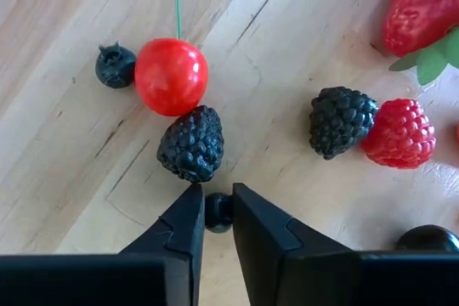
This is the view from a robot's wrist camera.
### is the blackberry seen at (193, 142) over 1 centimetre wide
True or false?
true

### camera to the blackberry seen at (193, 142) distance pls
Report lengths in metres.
about 0.091 metres

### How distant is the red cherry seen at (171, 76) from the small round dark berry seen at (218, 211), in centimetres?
about 5.3 centimetres

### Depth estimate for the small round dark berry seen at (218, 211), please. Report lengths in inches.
about 4.2 inches

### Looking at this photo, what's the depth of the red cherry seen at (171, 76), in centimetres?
about 8.9 centimetres

